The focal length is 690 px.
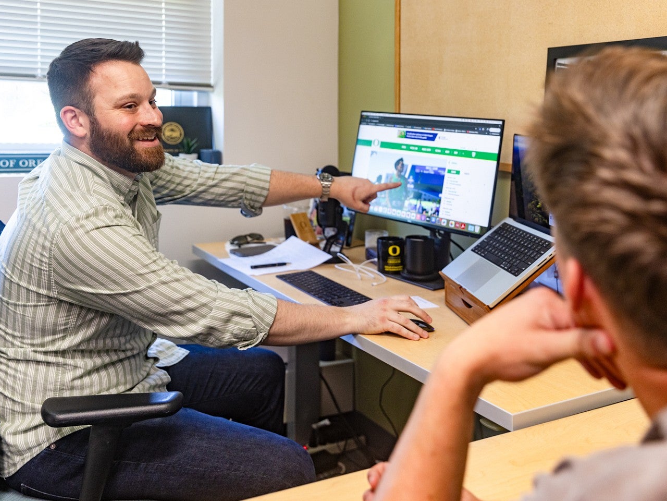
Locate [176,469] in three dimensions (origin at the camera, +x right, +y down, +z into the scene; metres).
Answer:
(-0.32, 0.45, 1.42)

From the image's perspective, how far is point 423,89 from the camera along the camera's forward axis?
2442 millimetres

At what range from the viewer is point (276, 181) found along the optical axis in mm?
2221

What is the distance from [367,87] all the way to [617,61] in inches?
92.0

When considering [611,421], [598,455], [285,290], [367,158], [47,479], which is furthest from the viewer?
[367,158]

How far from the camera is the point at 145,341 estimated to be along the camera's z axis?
1.72 metres

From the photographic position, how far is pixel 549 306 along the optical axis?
664 millimetres

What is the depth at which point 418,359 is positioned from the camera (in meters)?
1.43

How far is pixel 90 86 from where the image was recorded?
5.59 ft

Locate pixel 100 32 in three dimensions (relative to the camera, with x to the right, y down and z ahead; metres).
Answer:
(-0.91, -0.85, 2.70)

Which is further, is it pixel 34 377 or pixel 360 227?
pixel 360 227

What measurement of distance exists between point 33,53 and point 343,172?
4.12 feet

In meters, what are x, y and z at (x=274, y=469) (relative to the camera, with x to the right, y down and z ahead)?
(-0.13, 0.47, 1.48)

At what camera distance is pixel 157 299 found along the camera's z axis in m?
1.46

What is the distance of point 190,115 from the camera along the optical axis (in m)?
2.85

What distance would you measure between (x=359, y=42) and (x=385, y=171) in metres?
0.82

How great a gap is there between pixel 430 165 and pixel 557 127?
1594 mm

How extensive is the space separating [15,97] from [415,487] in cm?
254

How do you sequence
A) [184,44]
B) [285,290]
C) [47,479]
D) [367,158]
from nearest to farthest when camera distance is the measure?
[47,479]
[285,290]
[367,158]
[184,44]

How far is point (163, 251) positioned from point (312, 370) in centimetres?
99

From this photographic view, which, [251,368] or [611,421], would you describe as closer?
[611,421]

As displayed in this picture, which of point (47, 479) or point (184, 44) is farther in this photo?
point (184, 44)

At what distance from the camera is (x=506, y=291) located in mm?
1537
